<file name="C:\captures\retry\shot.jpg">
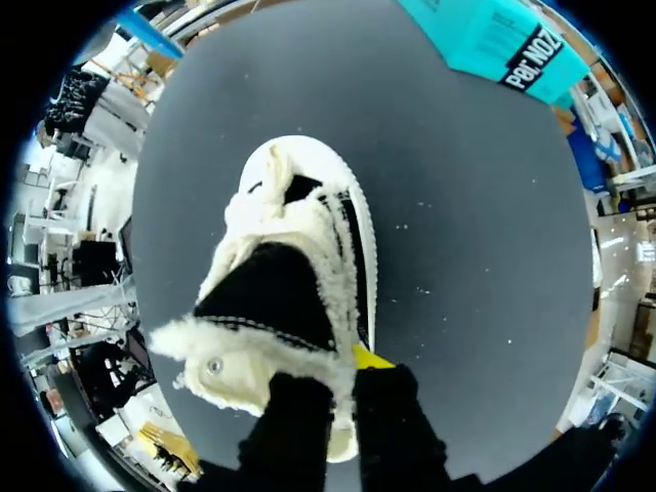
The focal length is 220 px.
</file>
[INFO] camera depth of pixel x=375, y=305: 17.3 cm.
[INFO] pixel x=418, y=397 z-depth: 17.1 cm.
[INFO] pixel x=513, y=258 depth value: 16.4 cm.
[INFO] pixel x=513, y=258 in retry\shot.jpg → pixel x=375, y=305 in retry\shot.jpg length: 14.8 cm.
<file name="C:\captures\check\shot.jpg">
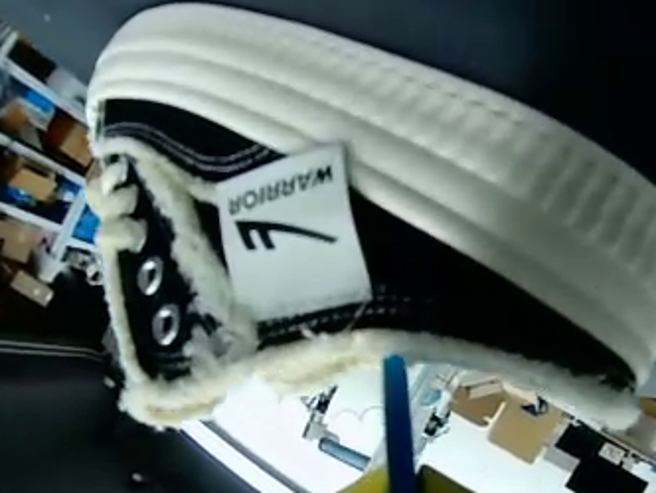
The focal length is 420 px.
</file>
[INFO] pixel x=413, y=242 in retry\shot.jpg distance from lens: 17.1 cm.
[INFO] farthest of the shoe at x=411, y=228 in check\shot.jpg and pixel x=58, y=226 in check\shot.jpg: Pixel x=58, y=226 in check\shot.jpg.
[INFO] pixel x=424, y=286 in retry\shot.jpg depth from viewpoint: 17.1 cm.
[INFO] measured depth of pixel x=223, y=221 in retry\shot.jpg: 18.3 cm.
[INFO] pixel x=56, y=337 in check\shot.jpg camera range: 356.9 cm.
